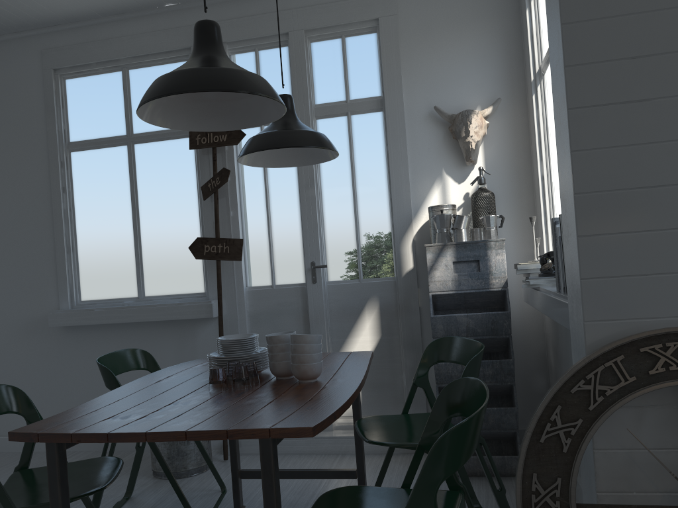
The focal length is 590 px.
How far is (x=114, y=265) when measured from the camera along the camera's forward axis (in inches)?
199

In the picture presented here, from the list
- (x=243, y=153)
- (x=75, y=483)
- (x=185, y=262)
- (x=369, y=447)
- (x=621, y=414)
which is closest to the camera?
(x=621, y=414)

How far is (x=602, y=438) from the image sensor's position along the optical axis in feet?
6.65

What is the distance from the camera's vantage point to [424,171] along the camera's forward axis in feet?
14.7

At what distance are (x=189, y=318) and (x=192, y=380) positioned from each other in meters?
1.94

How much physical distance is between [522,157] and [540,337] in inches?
52.4

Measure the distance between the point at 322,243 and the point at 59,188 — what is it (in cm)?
237

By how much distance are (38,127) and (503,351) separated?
14.1ft

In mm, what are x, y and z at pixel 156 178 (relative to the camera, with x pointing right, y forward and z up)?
(-1546, 4977, 727)

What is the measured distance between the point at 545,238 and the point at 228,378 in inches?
625

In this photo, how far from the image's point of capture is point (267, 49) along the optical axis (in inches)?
188

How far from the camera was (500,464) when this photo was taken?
3.70 meters

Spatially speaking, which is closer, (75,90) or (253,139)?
(253,139)

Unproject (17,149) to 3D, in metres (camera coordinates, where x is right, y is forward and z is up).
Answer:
(-2.83, 5.17, 1.02)

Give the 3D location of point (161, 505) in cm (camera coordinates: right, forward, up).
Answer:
(-112, 369, -152)

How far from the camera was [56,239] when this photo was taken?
5086 mm

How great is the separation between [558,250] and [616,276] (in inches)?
25.2

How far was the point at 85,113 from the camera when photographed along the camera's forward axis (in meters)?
5.10

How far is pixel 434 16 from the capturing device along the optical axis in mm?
4440

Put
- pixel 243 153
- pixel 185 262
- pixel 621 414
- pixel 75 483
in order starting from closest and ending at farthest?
1. pixel 621 414
2. pixel 75 483
3. pixel 243 153
4. pixel 185 262

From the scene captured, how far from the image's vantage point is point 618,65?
200cm

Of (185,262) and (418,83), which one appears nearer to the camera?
(418,83)

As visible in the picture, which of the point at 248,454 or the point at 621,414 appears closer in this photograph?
the point at 621,414
